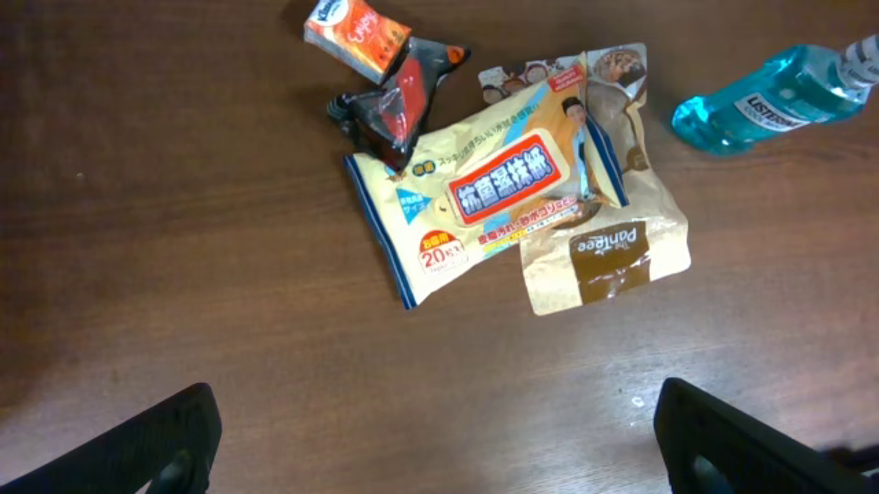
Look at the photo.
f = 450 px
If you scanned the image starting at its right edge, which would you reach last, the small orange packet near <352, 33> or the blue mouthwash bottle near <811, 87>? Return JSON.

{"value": "the small orange packet"}

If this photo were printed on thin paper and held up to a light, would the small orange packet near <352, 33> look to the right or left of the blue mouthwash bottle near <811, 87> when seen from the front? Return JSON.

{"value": "left"}

